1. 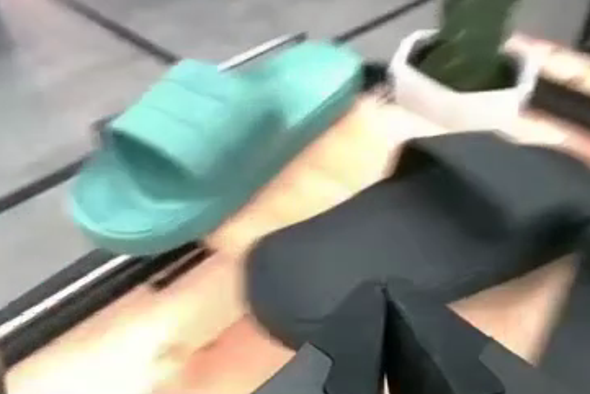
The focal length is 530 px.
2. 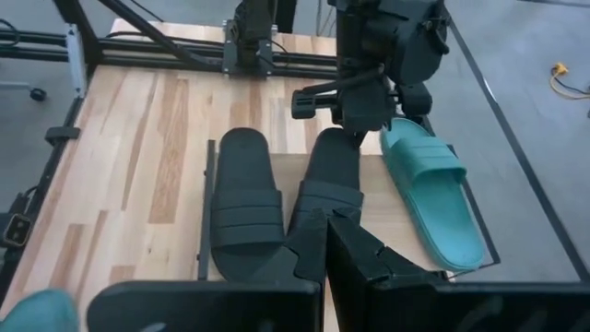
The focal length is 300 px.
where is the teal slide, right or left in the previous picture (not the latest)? left
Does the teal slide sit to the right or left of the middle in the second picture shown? right
